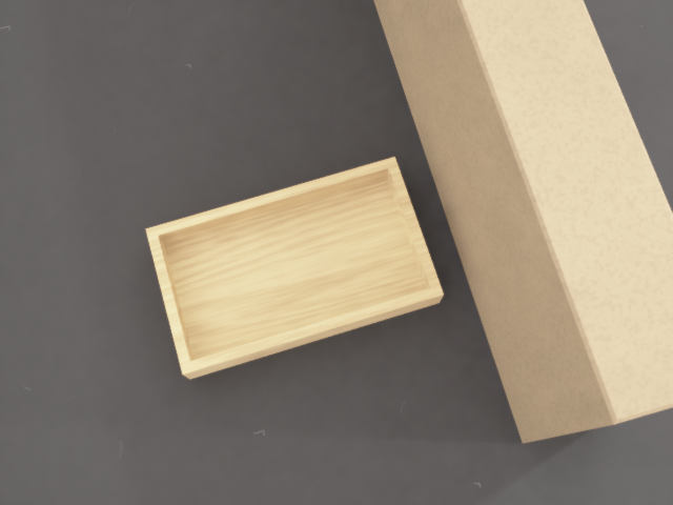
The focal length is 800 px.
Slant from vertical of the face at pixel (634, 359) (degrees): 90°
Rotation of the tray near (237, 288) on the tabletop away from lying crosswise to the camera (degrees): 17°
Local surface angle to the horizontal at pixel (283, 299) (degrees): 0°
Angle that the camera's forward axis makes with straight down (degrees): 16°
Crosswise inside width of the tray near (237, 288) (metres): 0.042 m
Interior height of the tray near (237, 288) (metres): 0.009 m
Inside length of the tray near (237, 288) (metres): 0.078 m
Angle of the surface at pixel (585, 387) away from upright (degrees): 0°
